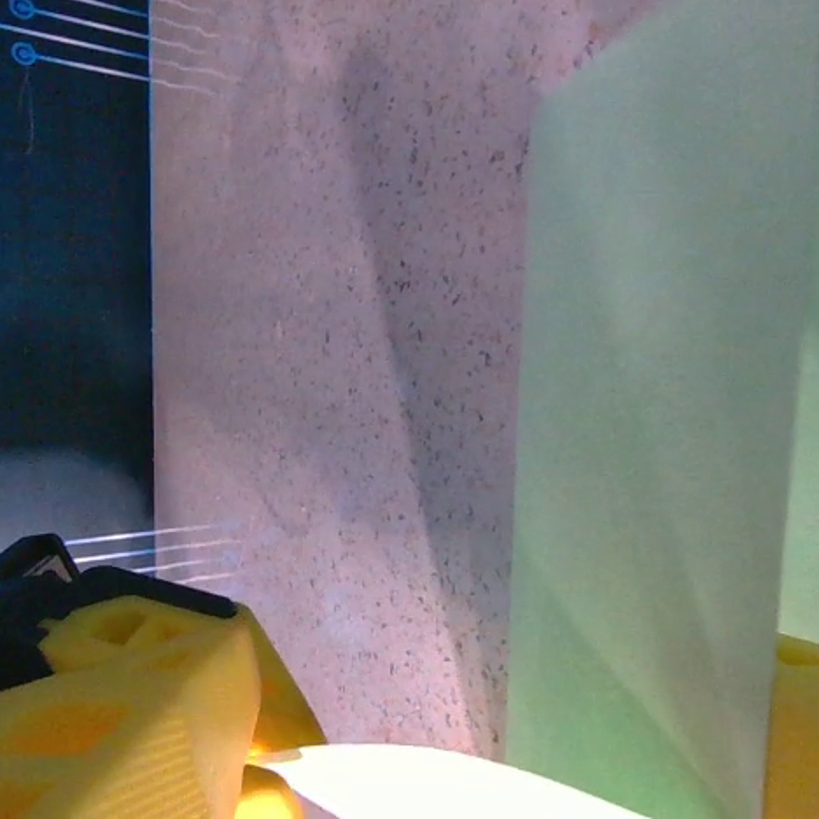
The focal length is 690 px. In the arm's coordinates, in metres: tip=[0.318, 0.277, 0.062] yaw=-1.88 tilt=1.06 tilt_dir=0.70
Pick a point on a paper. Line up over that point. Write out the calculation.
Paper: at (674, 196)
Going straight down, the gripper lands at: (707, 604)
Error right in the picture ≈ -0.007 m
Error up in the picture ≈ 0.074 m
Picture right, in the arm's axes = (cos(yaw), sin(yaw)) = (cos(-1.88), sin(-1.88)) = (-0.304, -0.953)
Picture up, in the arm's axes = (-sin(yaw), cos(yaw)) = (0.953, -0.304)
Move = error right × picture right + error up × picture up = -0.007 × (-0.304, -0.953) + 0.074 × (0.953, -0.304) = (0.073, -0.016) m
Target = tip + move = (0.318, 0.277) + (0.073, -0.016) = (0.391, 0.261) m
Distance to move = √(0.073² + (-0.016)²) = 0.075 m
Lined up already (within 0.02 m)? 0.075 ≥ 0.02, so no
